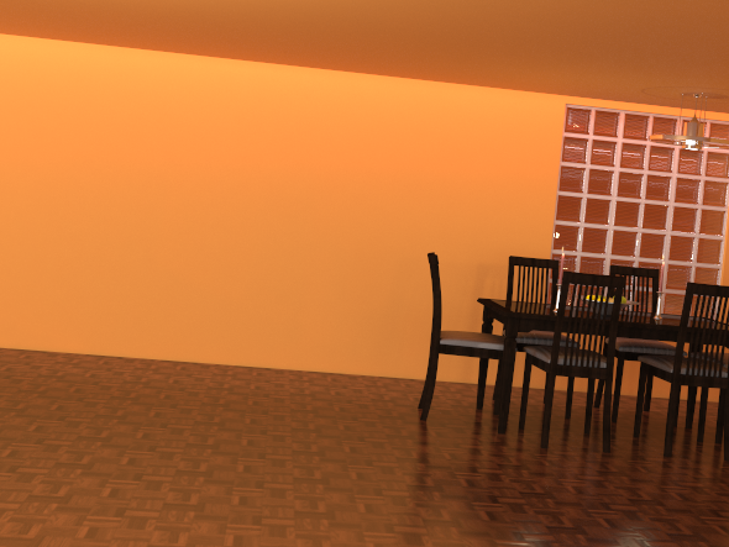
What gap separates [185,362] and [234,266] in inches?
24.3

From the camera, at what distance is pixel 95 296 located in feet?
20.8

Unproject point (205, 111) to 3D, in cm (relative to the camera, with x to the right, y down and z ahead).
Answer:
(-91, -93, 630)

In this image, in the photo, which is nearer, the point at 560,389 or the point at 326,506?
the point at 326,506

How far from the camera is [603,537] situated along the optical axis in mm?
3611

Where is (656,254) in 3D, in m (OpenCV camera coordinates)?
(1.77, -0.11, 6.58)

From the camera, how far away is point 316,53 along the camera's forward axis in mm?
5287

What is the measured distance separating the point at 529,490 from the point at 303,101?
119 inches

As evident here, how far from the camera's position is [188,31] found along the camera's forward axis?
16.3ft

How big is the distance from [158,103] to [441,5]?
2973 millimetres

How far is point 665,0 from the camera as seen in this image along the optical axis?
3.22 m

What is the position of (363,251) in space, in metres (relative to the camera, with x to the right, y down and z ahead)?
(0.00, -0.13, 6.43)

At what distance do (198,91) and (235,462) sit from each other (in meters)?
2.78

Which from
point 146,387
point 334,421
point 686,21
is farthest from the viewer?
point 146,387

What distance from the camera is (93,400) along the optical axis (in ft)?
16.7

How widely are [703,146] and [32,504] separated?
3.71 metres

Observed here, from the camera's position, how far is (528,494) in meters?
4.08

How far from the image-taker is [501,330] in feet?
21.4

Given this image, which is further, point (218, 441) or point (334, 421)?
point (334, 421)

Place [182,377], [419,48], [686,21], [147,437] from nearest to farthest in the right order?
1. [686,21]
2. [147,437]
3. [419,48]
4. [182,377]

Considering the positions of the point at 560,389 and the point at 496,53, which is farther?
the point at 560,389

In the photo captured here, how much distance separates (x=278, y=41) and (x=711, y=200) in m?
3.03

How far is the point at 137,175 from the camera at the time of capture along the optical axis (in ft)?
20.7
